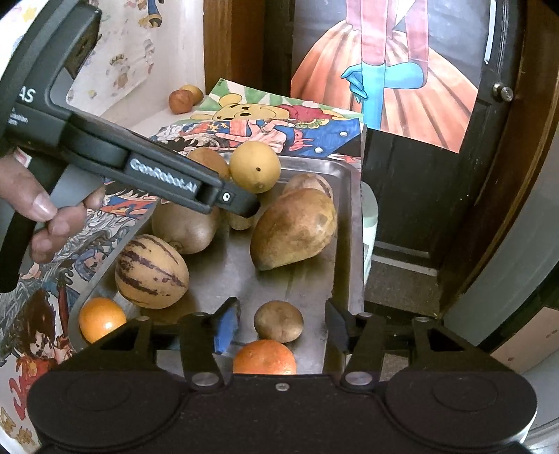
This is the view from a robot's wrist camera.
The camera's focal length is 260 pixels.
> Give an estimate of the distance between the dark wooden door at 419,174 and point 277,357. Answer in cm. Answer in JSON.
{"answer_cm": 88.3}
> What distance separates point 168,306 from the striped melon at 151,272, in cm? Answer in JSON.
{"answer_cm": 4.1}
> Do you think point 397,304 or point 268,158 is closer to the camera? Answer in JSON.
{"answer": "point 268,158"}
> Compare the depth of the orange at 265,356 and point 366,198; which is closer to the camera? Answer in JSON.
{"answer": "orange at 265,356"}
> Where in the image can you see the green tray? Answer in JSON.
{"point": null}
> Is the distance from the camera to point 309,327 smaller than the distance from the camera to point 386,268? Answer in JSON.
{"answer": true}
